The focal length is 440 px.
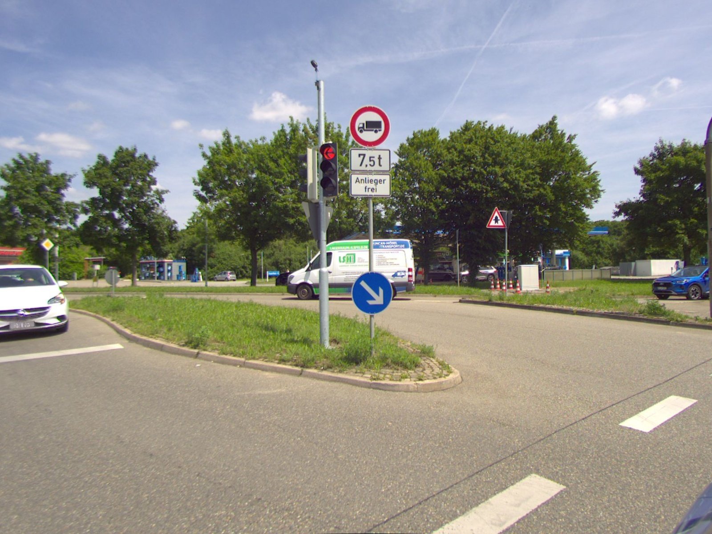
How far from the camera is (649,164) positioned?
125 feet

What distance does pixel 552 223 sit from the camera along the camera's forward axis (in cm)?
3119

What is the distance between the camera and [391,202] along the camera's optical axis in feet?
100

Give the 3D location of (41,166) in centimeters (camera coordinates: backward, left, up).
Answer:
(-3995, 2771, 856)

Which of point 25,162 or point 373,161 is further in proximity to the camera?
point 25,162

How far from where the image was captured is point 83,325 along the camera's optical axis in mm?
10856

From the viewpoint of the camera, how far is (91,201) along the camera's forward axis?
38322 millimetres

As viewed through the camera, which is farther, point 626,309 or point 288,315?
point 626,309

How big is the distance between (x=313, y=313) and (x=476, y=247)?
23049 millimetres

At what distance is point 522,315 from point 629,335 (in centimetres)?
366

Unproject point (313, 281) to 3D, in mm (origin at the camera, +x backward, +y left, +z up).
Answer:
(-19556, 1872, -635)

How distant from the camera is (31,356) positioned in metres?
7.22

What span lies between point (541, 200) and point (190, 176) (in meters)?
26.7

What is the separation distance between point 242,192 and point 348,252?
1597 centimetres

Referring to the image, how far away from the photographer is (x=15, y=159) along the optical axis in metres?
39.2

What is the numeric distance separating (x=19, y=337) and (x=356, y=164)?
26.0 feet

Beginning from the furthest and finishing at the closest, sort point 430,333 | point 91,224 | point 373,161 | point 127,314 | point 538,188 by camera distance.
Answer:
point 91,224 > point 538,188 > point 127,314 > point 430,333 > point 373,161

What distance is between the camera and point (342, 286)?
19.3 metres

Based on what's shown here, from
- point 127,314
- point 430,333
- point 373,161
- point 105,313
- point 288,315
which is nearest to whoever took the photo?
point 373,161

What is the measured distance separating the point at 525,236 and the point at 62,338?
2921 cm

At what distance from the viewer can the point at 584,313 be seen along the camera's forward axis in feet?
40.4

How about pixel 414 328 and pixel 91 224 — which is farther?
pixel 91 224

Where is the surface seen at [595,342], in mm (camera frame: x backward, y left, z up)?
(-8114, -4473, -1367)
